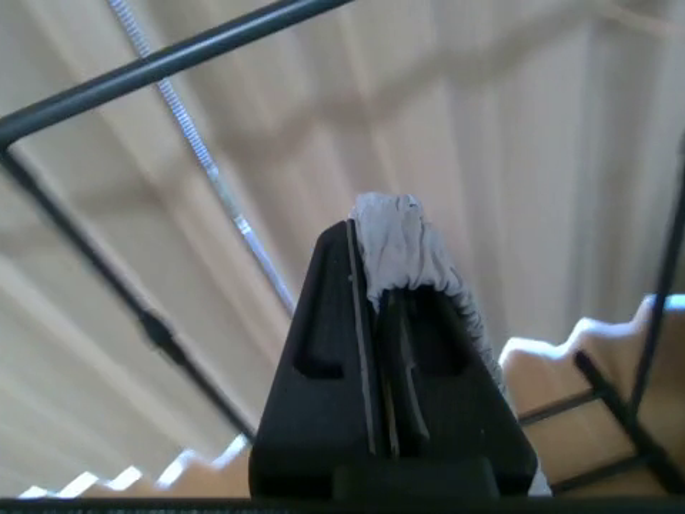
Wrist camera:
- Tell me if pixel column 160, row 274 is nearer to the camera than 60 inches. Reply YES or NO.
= YES
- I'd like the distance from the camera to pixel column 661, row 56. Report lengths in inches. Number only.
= 31
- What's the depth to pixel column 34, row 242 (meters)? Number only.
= 0.80
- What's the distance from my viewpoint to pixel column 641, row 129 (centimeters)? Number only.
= 86
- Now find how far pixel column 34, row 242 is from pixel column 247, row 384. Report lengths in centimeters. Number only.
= 59
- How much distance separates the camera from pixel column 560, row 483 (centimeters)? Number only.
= 107
